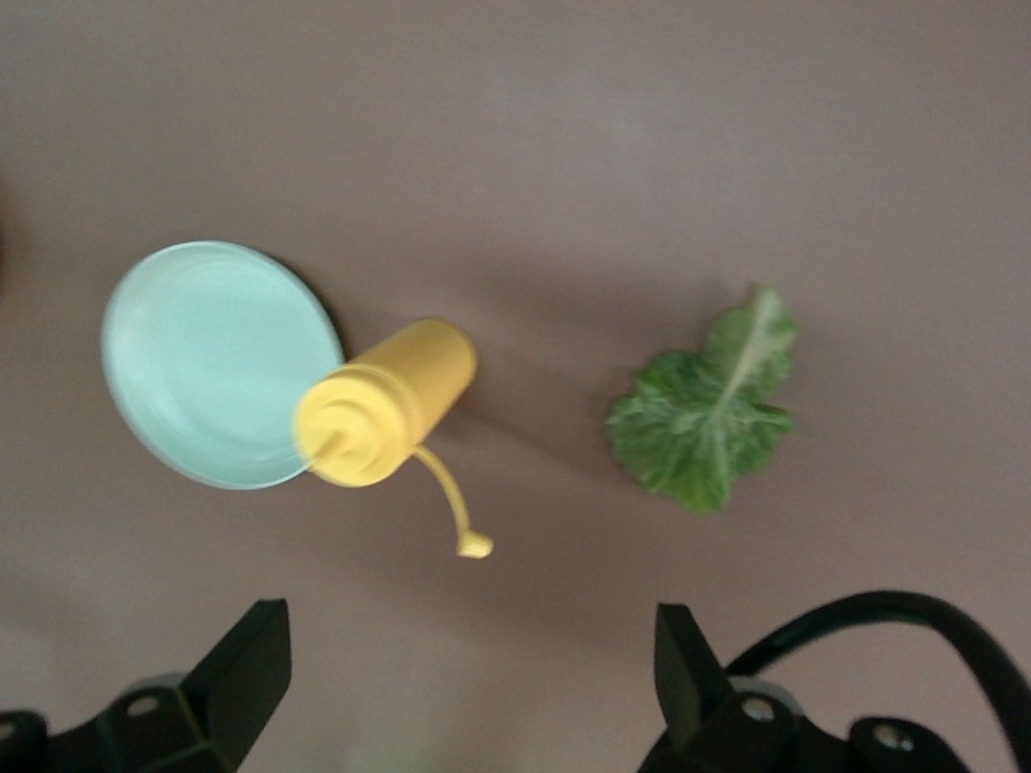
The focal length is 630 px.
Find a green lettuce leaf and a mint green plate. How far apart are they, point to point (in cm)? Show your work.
Green lettuce leaf: pixel (696, 425), depth: about 44.9 cm
Mint green plate: pixel (216, 342), depth: about 49.9 cm
Difference across the image: about 37.7 cm
Depth difference = 49.9 - 44.9 = 5.0 cm
Total distance = sqrt(difference across the image^2 + depth difference^2) = sqrt(37.7^2 + 5.0^2) = 38.0 cm
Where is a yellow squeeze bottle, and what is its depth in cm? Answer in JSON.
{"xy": [366, 417], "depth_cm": 31.6}
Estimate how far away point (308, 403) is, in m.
0.321
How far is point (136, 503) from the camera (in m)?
0.564
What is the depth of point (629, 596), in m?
0.514
